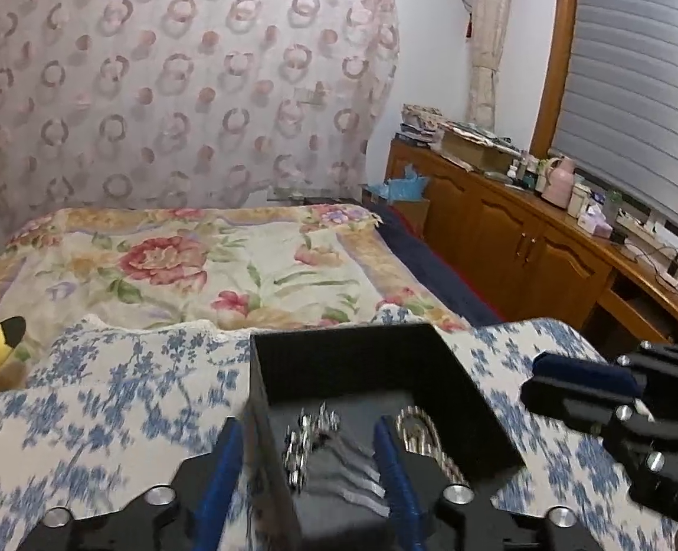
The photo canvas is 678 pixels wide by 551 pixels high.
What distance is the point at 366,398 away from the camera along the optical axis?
0.840 feet

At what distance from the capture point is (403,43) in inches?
73.83

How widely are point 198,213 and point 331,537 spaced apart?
4.074 ft

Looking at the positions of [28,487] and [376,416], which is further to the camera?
[376,416]

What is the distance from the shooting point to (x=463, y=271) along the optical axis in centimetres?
174.6

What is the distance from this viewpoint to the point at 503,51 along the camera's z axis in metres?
1.747

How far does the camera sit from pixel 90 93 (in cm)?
133.2

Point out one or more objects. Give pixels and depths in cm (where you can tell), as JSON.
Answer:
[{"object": "black open box", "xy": [358, 359], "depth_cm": 24.4}, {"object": "blue-flowered cloth", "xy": [104, 406], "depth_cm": 20.1}, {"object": "flowered bed", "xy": [216, 264], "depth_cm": 94.9}, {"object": "beaded chain", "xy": [420, 430]}, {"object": "silver necklace", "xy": [311, 442]}]

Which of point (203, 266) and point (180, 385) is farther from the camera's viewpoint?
point (203, 266)

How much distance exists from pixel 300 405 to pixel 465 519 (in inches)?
7.54

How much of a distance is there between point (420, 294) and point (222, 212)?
74.6cm

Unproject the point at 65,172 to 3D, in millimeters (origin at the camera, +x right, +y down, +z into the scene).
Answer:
(-1389, -609, 1452)

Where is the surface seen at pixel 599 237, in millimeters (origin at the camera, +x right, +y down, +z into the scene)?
(1068, -203, 1208)

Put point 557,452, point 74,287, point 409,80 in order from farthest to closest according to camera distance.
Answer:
point 409,80, point 74,287, point 557,452

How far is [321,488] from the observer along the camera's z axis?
18.4 centimetres

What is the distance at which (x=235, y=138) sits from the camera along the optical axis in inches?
71.42

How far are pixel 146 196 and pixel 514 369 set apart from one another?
1.935 metres

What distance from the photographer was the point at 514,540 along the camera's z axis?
2.24 inches
